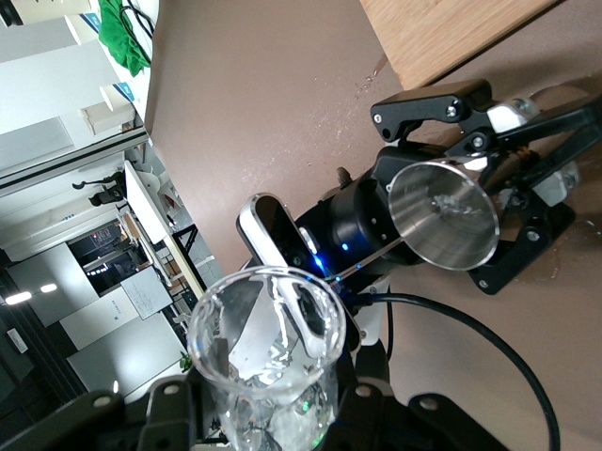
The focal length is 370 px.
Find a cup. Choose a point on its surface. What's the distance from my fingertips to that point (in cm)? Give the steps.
Where the fingertips would meet: at (279, 359), depth ≈ 16.4 cm
Cup: at (266, 333), depth ≈ 15.5 cm
Forward = object depth − fingertip depth = 15.5 − 16.4 = -0.9 cm
Right of the fingertips ≈ -0.5 cm
Down from the fingertips ≈ -1.5 cm
Distance = √(forward² + right² + down²) = √((-0.9)² + (-0.5)² + (-1.5)²) = 1.8 cm
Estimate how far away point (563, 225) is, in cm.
17.2
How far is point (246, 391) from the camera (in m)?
0.12
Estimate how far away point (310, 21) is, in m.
0.34
